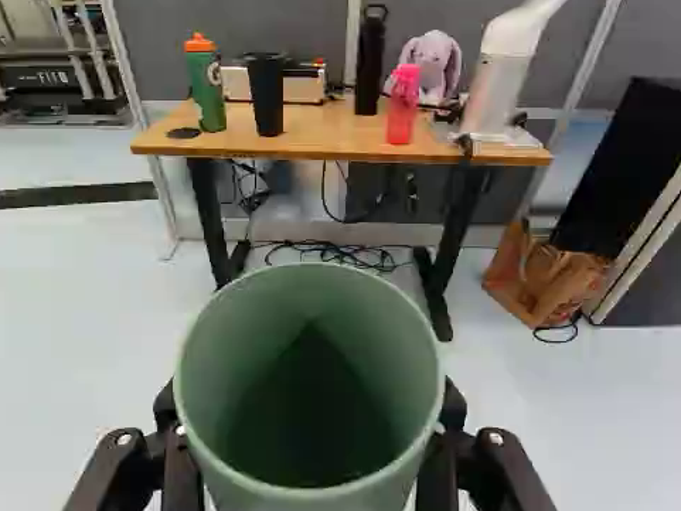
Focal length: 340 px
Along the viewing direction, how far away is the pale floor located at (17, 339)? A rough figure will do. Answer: It's roughly 109cm from the lens.
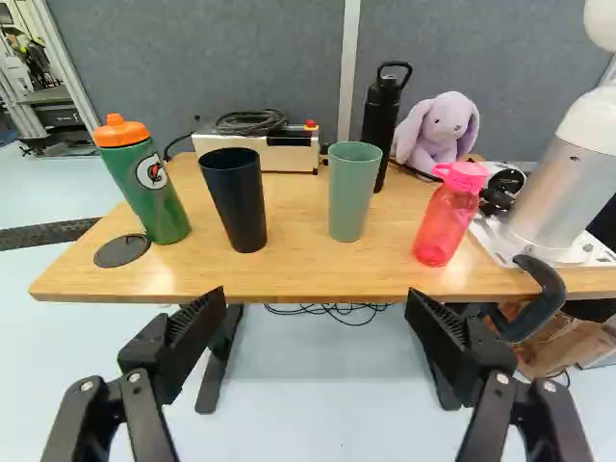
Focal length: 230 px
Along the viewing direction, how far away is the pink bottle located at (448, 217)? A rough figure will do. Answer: It's roughly 34cm from the lens.
